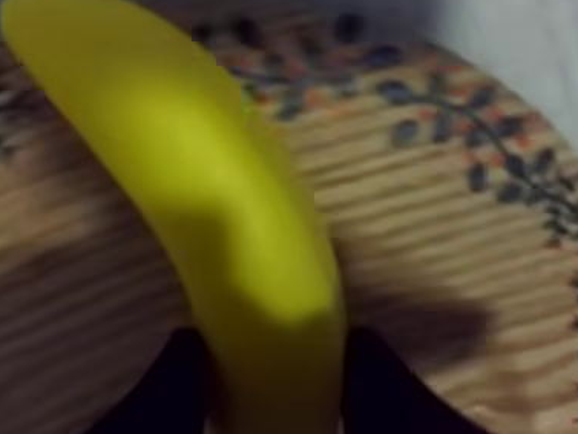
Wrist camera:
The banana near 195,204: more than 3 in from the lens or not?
Yes.
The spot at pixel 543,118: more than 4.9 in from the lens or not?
Yes.
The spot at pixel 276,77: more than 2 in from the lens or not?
Yes.
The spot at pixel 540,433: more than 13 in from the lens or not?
No.
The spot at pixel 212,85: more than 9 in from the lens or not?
No.
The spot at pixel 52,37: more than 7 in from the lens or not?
No.
